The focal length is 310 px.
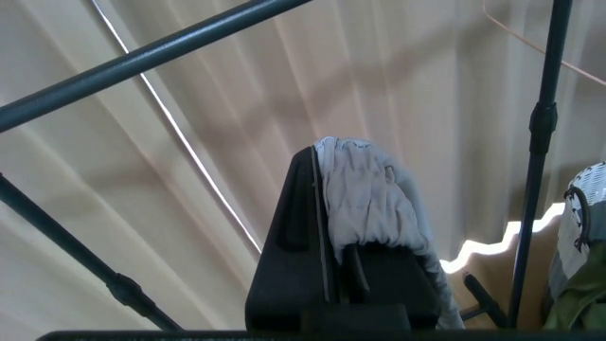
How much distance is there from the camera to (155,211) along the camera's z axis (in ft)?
2.388

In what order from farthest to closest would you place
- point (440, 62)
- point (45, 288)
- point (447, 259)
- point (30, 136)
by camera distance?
point (447, 259), point (45, 288), point (440, 62), point (30, 136)

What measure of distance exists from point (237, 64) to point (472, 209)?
84.2 cm

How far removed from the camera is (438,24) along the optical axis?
62.1 centimetres

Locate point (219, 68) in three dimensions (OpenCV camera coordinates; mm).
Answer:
(-158, -199, 592)

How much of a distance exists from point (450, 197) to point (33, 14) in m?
1.026

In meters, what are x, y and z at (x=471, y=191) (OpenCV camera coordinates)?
(0.513, 0.061, 0.923)

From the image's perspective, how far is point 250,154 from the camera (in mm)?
711

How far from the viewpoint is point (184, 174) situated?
26.75 inches

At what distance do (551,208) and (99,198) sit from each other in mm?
1359

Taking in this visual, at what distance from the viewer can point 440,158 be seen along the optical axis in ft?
2.700

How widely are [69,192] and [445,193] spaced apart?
95.0cm

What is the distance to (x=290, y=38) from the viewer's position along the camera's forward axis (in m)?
0.591

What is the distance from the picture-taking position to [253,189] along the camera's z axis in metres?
0.759

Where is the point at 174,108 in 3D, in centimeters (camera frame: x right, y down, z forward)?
(-24.0, -12.0, 58.3)

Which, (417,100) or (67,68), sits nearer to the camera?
(67,68)

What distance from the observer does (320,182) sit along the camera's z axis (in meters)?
0.096

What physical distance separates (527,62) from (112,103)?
3.065 ft

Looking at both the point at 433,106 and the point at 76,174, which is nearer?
the point at 76,174

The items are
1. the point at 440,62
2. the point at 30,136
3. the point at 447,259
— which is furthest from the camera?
the point at 447,259

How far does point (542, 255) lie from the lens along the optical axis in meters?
1.035

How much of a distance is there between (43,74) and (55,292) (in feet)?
2.010
